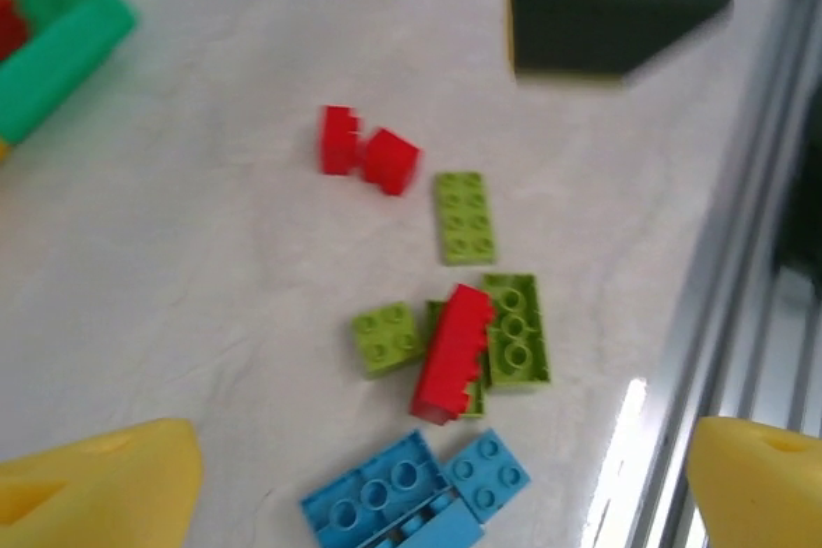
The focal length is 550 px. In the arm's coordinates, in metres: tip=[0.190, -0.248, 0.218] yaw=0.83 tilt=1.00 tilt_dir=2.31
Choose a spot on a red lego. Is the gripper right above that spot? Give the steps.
Red lego: pixel (462, 333)
Where the gripper would land: (389, 522)
Gap right in the picture ≈ 0.031 m
Gap up in the picture ≈ 0.081 m
Picture right, in the arm's axes = (cos(yaw), sin(yaw)) = (cos(0.83), sin(0.83)) = (0.675, 0.738)
Picture up, in the arm's axes = (-sin(yaw), cos(yaw)) = (-0.738, 0.675)
Move = gap right × picture right + gap up × picture up = 0.031 × (0.675, 0.738) + 0.081 × (-0.738, 0.675) = (-0.039, 0.078) m
Goal = tip + move = (0.190, -0.248) + (-0.039, 0.078) = (0.151, -0.170) m
Distance to move = √((-0.039)² + 0.078²) = 0.087 m
Lined up (within 0.02 m)? 0.087 ≥ 0.02, so no
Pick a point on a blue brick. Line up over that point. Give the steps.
Blue brick: pixel (485, 476)
Where the gripper would land: (389, 522)
Gap right in the picture ≈ 0.045 m
Gap up in the picture ≈ 0.020 m
Picture right, in the arm's axes = (cos(yaw), sin(yaw)) = (cos(0.83), sin(0.83)) = (0.675, 0.738)
Picture up, in the arm's axes = (-sin(yaw), cos(yaw)) = (-0.738, 0.675)
Move = gap right × picture right + gap up × picture up = 0.045 × (0.675, 0.738) + 0.020 × (-0.738, 0.675) = (0.016, 0.047) m
Goal = tip + move = (0.190, -0.248) + (0.016, 0.047) = (0.206, -0.201) m
Distance to move = √(0.016² + 0.047²) = 0.050 m
Lined up already (within 0.02 m)? 0.050 ≥ 0.02, so no
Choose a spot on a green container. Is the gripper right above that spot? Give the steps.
Green container: pixel (76, 16)
Where the gripper would land: (389, 522)
Gap right in the picture ≈ -0.207 m
Gap up in the picture ≈ 0.273 m
Picture right, in the arm's axes = (cos(yaw), sin(yaw)) = (cos(0.83), sin(0.83)) = (0.675, 0.738)
Picture up, in the arm's axes = (-sin(yaw), cos(yaw)) = (-0.738, 0.675)
Move = gap right × picture right + gap up × picture up = -0.207 × (0.675, 0.738) + 0.273 × (-0.738, 0.675) = (-0.341, 0.032) m
Goal = tip + move = (0.190, -0.248) + (-0.341, 0.032) = (-0.151, -0.216) m
Distance to move = √((-0.341)² + 0.032²) = 0.342 m
Lined up (within 0.02 m)? 0.342 ≥ 0.02, so no
